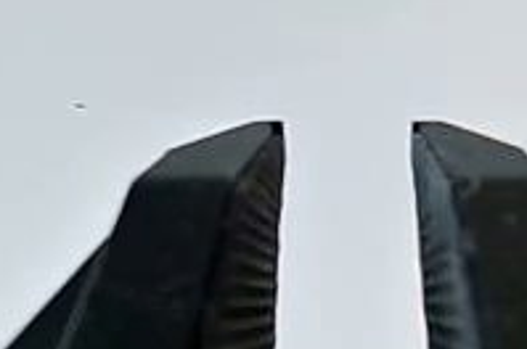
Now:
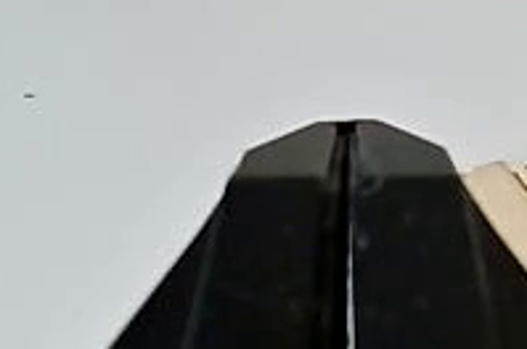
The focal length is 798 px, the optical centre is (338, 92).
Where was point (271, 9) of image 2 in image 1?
[321, 54]
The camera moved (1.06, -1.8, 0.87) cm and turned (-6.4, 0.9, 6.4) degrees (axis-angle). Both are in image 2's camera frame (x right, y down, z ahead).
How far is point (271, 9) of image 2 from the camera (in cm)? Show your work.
Match in image 1: (321, 54)
Lens distortion: small
With the camera's turn undone = (321, 54) rotated by (6.4, -0.9, -6.4) degrees = (299, -33)
Shift in y = -33 - 9 = -42 px
Pixels from centre = -33 - 92 = -125 px
Depth = (focal length · move down - pixels from centre · move ahead) / shift = (798 · (-1.8) - (-125) · 0.87) / (-42) = (-1436.4 - (-108.75)) / (-42) = -1327.65 / (-42) = 31.6 cm
